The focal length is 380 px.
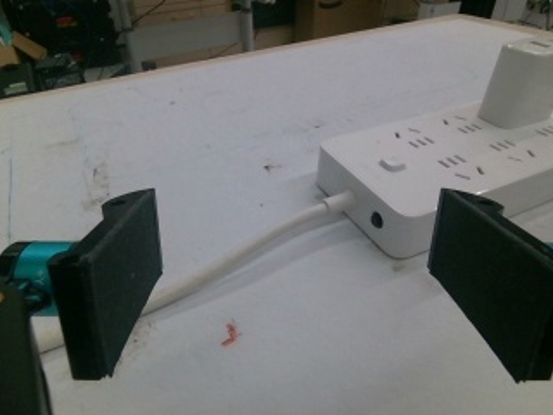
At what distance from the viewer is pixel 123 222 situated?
8.1 cm

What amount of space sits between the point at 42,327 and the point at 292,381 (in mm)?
117

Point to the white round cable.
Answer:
[254,242]

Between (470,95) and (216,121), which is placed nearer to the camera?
(216,121)

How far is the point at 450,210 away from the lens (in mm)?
102

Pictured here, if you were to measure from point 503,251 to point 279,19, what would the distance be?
9.472 ft

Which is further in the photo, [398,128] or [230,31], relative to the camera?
[230,31]

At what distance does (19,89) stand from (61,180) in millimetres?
1331

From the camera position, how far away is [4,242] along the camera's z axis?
215 millimetres

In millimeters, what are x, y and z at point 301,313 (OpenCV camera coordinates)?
(12, 50, 177)

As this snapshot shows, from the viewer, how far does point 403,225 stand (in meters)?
0.19

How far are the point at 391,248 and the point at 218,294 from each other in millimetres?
93

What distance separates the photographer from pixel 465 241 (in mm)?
95

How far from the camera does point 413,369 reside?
15.6 cm

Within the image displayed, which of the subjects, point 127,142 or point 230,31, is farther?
point 230,31

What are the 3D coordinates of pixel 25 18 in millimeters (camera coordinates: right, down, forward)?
(-1505, -1133, 2172)

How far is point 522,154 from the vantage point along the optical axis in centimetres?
22.9

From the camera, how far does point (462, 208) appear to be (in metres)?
0.10
